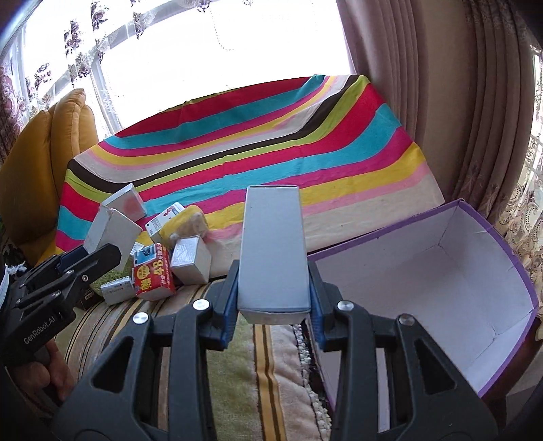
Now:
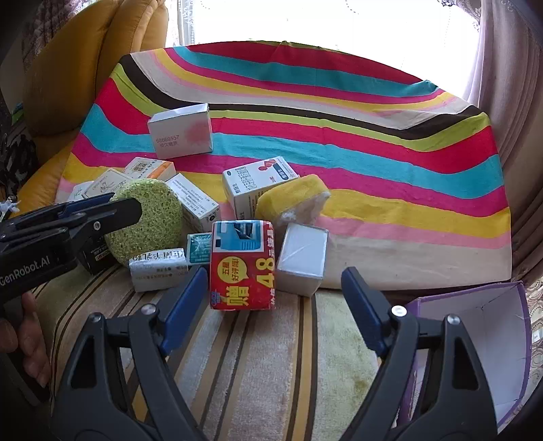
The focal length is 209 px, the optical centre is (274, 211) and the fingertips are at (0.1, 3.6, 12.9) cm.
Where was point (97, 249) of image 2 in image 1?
[85, 293]
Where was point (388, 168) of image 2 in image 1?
[276, 171]
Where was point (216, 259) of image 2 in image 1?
[136, 269]
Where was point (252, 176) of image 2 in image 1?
[159, 221]
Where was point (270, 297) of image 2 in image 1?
[160, 279]
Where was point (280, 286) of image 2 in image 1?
[176, 277]
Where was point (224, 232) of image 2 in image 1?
[138, 255]
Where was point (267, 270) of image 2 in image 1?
[158, 266]
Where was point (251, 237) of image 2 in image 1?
[150, 253]
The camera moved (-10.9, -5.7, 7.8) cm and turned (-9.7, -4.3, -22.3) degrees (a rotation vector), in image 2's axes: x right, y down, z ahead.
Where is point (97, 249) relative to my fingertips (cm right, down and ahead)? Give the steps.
Same point in image 1: (85, 293)
Lens distortion: too large to triangulate
Depth ≈ 12.5 cm
Right of the camera ≈ -14.8 cm
Down from the camera ≈ 3.2 cm
Offset = (right, down, depth) − fingertips = (-14.8, 3.2, 12.5) − (0.1, 3.6, 12.9) = (-14.9, -0.4, -0.4) cm
Would closing now pinch that exact spot? no
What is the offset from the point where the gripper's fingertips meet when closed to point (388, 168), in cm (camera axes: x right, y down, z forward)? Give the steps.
Same point in image 1: (276, 171)
Lens distortion: too large to triangulate
Depth ≈ 29.3 cm
Right of the camera ≈ 18.0 cm
Down from the camera ≈ -6.8 cm
Offset = (right, down, depth) − fingertips = (18.0, -6.8, 29.3) − (0.1, 3.6, 12.9) = (17.9, -10.4, 16.4) cm
Would closing now pinch that exact spot? no
